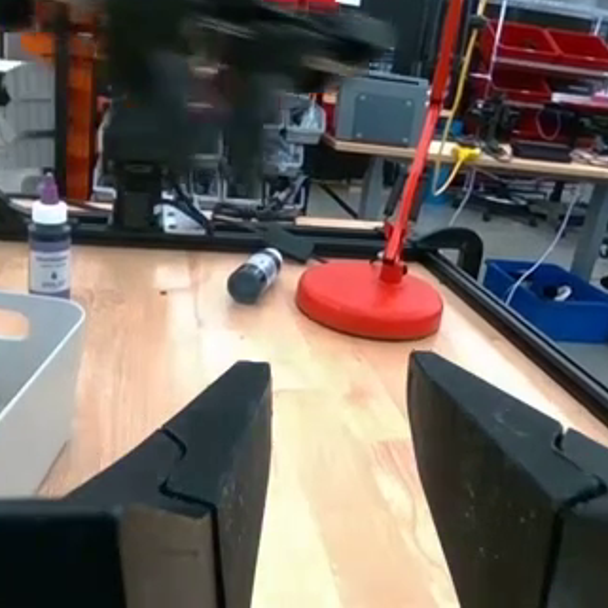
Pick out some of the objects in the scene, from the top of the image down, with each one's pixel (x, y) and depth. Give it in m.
1. red storage bin: [518, 40]; 4.638 m
2. purple-capped bottle: [50, 239]; 0.501 m
3. black cylindrical bottle: [258, 273]; 0.596 m

